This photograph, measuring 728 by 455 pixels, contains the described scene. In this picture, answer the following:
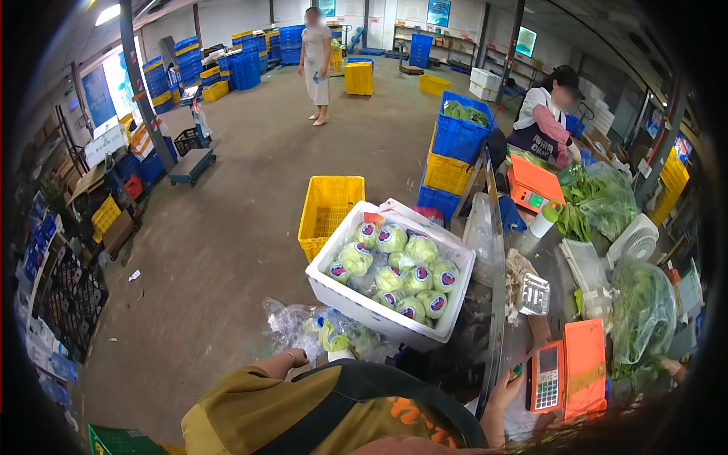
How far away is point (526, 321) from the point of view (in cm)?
55.8

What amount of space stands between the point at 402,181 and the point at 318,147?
1074 mm

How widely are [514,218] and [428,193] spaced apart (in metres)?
0.93

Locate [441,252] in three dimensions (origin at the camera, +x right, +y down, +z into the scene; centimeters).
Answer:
(36.0, 10.5, 98.3)

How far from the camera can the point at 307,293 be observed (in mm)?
1433

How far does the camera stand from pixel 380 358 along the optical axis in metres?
0.98

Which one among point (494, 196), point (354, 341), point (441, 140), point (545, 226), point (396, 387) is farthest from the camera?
point (441, 140)

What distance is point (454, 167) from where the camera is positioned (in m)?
1.44

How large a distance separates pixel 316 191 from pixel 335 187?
0.15m

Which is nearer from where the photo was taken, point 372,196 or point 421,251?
point 421,251

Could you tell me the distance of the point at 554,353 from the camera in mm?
418

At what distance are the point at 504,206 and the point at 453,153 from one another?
27.51 inches

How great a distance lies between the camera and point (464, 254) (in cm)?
93.3

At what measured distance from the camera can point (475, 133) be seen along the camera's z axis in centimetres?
120.7

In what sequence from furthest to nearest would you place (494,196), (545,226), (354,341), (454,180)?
(454,180) > (354,341) > (494,196) > (545,226)

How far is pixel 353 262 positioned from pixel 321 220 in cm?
93.8

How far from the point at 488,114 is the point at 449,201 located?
759 mm

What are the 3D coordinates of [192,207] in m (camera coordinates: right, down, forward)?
(-1.622, -0.210, 1.825)

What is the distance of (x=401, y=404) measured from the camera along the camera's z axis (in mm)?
242

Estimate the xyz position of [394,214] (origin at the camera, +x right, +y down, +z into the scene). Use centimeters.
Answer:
(15.7, -6.4, 103.6)

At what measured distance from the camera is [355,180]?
1.68 m

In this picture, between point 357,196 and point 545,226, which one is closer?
point 545,226
